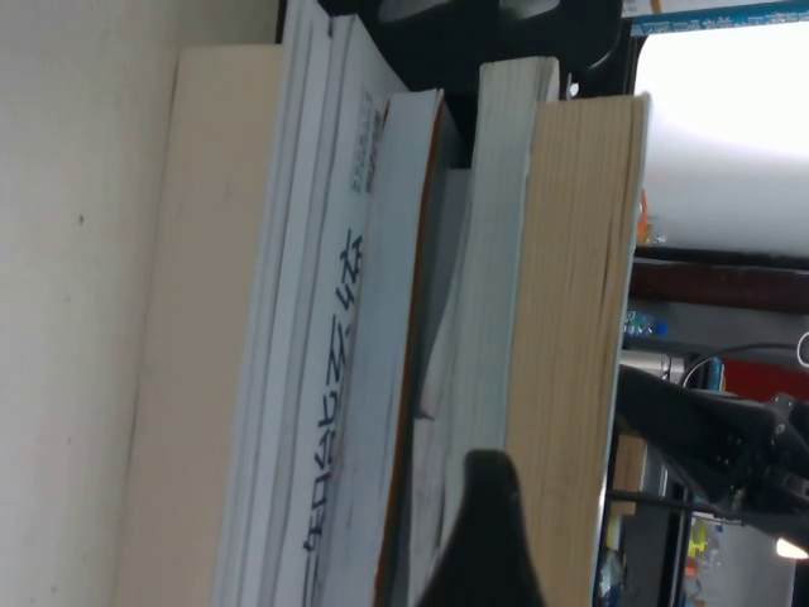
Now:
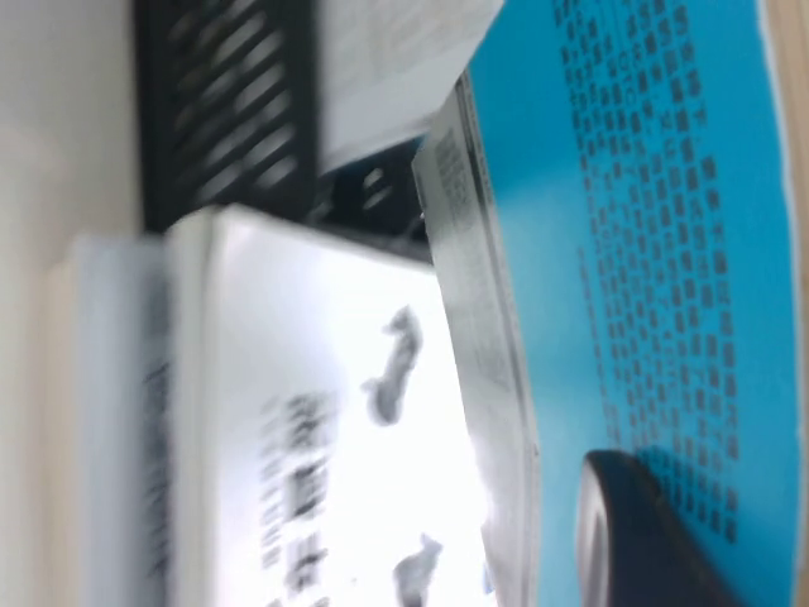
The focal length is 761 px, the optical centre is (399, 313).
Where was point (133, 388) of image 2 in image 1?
[334, 272]
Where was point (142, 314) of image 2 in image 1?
[362, 160]
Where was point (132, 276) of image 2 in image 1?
[365, 96]
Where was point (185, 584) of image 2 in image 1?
[354, 583]
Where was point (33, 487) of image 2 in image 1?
[128, 392]
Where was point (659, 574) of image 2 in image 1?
on the gripper
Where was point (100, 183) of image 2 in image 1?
out of view
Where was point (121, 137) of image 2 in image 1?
out of view
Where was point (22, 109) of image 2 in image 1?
out of view
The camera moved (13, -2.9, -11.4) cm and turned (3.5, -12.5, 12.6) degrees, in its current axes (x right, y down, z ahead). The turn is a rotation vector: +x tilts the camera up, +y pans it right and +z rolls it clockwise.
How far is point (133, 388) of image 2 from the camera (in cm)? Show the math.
Same point in image 1: (334, 272)
Lens distortion: small
With the camera's turn undone = (334, 272) rotated by (-3.5, 12.5, -12.6) degrees = (497, 315)
Disparity in x = 497 - 133 = 364 px
Pixels from centre = 497 - 399 = 98 px
Depth = (focal length * move right - pixels from centre * move ahead) / disparity = (761 * 13 - 98 * (-11.4)) / 364 = (9893 - (-1117.2)) / 364 = 11010.2 / 364 = 30.2 cm
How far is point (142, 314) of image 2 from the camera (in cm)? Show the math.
Same point in image 1: (362, 160)
Lens distortion: small
With the camera's turn undone = (362, 160) rotated by (-3.5, 12.5, -12.6) degrees = (500, 200)
Disparity in x = 500 - 142 = 358 px
Pixels from centre = 500 - 399 = 101 px
Depth = (focal length * move right - pixels from centre * move ahead) / disparity = (761 * 13 - 101 * (-11.4)) / 358 = (9893 - (-1151.4)) / 358 = 11044.4 / 358 = 30.9 cm
